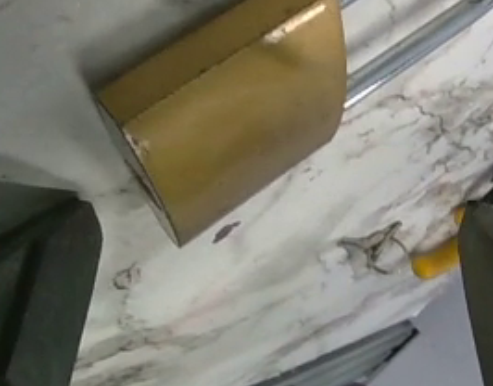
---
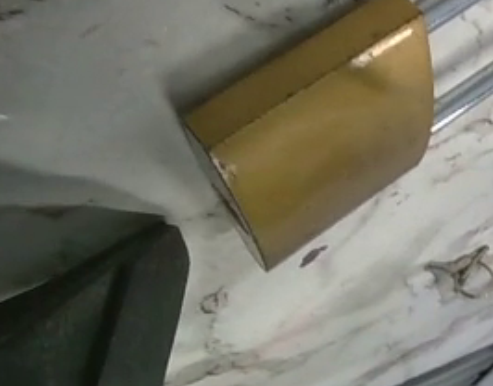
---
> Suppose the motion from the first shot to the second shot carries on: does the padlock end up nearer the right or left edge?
Right
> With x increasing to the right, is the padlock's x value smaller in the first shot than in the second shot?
Yes
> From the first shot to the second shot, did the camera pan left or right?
Left
